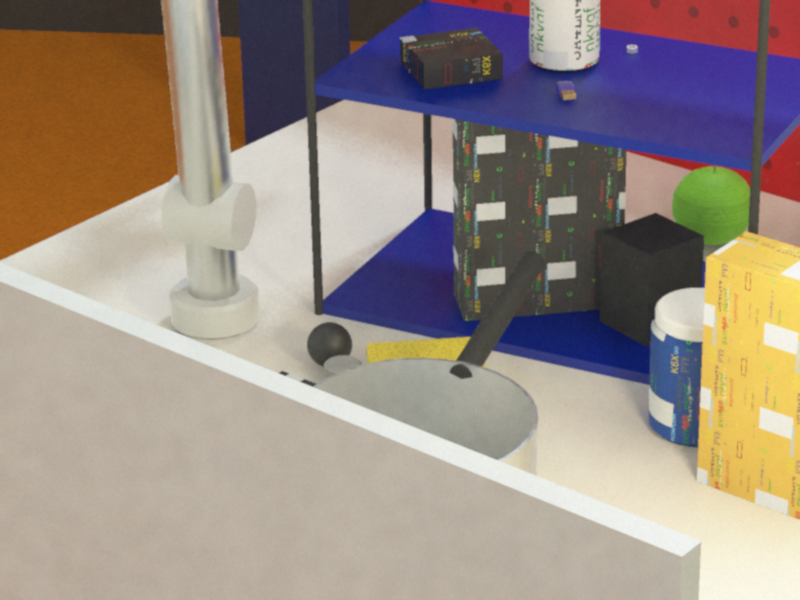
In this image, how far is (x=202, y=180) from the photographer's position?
2.322 meters

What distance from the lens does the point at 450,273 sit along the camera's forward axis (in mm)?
2480

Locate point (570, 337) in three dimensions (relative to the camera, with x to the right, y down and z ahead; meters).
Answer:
(0.162, 0.036, 2.354)

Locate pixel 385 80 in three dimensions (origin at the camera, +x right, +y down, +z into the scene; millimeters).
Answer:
(-14, -206, 2324)

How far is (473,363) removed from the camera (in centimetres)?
209.9

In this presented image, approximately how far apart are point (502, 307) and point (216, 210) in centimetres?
33.0

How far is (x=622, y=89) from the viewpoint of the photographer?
90.28 inches

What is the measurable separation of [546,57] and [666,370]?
34.6 cm

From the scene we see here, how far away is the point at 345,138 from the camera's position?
9.241 feet

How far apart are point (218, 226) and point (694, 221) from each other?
19.86 inches

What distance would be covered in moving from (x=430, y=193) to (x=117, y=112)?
8.483ft

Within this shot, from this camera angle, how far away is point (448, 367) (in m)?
2.100

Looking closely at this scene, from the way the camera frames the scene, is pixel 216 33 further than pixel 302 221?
No

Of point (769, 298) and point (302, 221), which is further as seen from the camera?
point (302, 221)

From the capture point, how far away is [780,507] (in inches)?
82.13

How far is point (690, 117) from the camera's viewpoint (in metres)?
2.231

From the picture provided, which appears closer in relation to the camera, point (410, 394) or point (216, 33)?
point (410, 394)
